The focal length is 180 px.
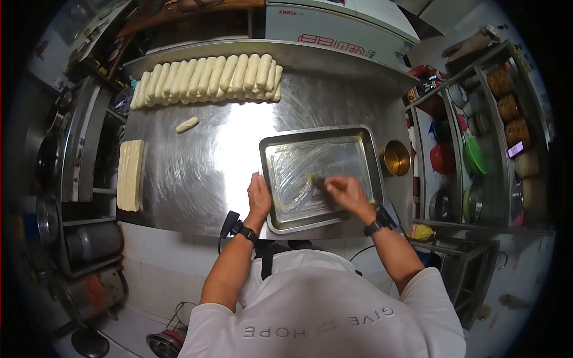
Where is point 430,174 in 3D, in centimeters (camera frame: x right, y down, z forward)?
(140.2, -8.5, 129.6)

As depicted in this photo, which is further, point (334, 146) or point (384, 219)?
point (334, 146)

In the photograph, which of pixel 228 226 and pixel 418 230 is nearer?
pixel 228 226

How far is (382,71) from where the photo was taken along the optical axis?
51.1 centimetres

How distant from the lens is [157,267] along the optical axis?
1.151m

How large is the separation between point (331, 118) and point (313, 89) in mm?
130

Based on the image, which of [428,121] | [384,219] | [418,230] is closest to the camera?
[384,219]

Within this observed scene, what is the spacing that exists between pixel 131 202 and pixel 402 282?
0.829 m

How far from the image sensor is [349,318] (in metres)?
0.192

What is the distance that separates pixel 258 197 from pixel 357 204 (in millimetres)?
250

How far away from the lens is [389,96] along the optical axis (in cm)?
60.1

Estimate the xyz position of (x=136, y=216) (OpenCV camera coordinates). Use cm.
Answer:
(-126.7, 28.6, 122.5)

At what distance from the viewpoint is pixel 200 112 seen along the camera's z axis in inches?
22.17

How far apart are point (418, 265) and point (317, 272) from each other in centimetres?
22.9

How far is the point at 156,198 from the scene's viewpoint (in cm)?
52.3

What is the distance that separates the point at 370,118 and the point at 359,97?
0.312ft

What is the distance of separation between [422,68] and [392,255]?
2.256 m

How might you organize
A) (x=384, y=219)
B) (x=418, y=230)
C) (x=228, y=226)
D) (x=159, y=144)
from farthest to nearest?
(x=418, y=230) → (x=159, y=144) → (x=228, y=226) → (x=384, y=219)

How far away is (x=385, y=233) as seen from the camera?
14.12 inches

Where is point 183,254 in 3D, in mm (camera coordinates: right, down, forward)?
(-726, 530, 1160)

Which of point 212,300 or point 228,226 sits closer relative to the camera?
point 212,300

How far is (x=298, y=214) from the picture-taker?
55.8cm

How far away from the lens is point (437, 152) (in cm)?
126.5
